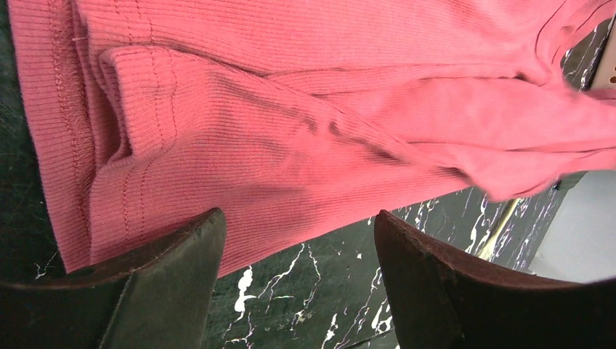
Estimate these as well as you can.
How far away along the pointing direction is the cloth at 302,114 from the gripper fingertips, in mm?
35
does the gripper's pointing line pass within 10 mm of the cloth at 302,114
No
